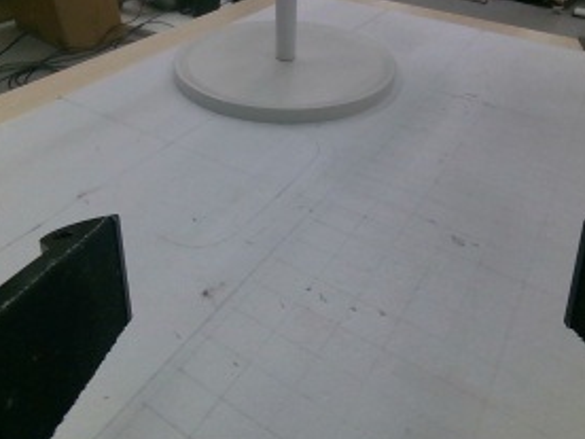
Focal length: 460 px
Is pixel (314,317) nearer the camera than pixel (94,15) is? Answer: Yes
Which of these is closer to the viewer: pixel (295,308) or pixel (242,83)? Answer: Pixel (295,308)
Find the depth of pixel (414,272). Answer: 25.2 cm
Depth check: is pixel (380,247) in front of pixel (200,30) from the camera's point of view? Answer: Yes
